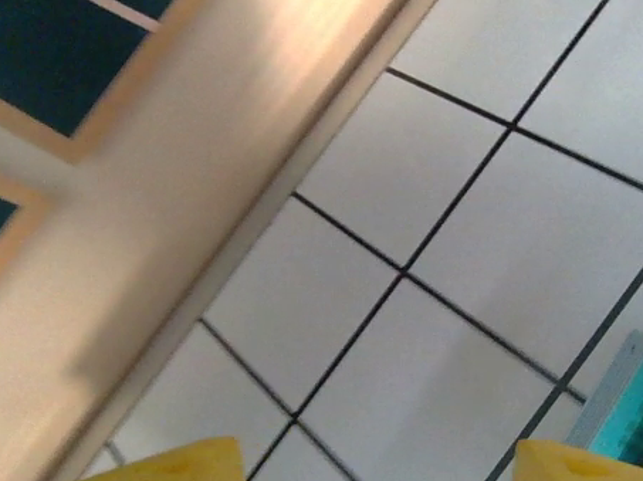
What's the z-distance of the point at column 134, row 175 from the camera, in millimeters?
The camera is 331 mm from the point at column 134, row 175.

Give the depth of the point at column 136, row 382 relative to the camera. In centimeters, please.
37 cm, roughly.

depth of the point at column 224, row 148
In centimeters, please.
Roughly 36 cm.

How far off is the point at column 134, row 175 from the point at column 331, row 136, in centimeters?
Straight line: 12 cm.

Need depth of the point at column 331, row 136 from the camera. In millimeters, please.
The depth is 364 mm.

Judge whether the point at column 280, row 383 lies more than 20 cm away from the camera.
Yes.

